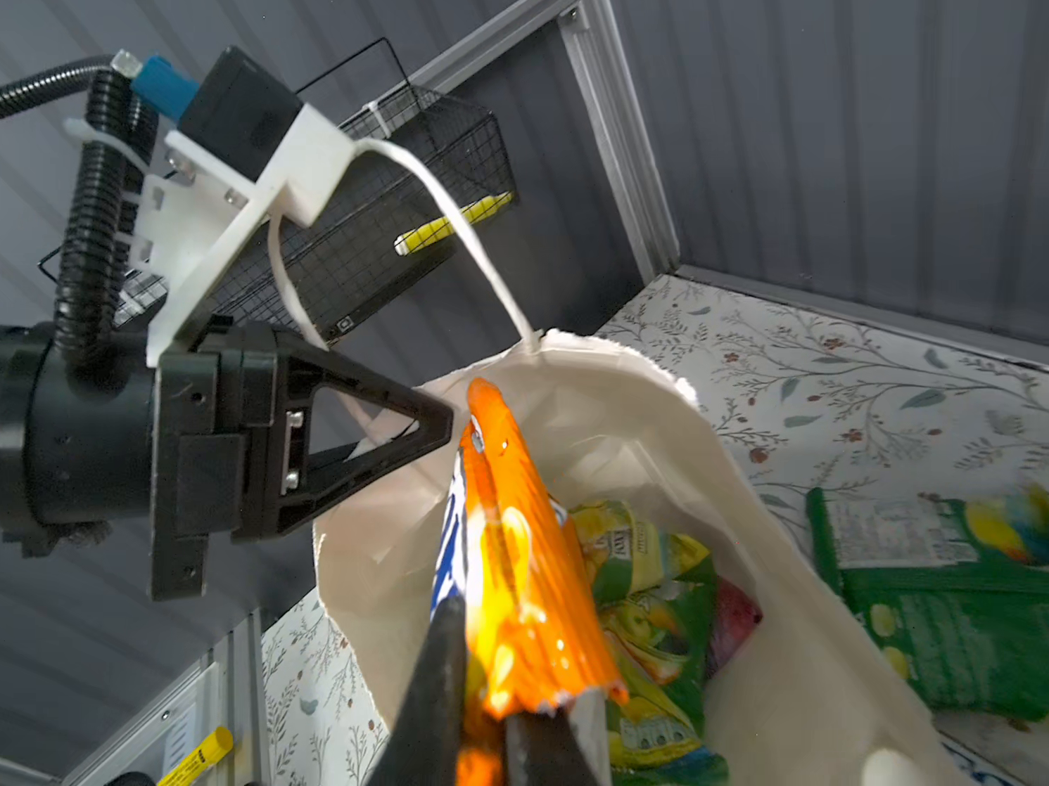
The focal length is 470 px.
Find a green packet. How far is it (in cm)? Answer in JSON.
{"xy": [984, 597], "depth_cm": 27.4}
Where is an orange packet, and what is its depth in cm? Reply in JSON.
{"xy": [548, 632], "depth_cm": 6.9}
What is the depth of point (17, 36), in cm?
36.7
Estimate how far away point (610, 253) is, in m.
0.701
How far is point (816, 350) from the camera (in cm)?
48.3
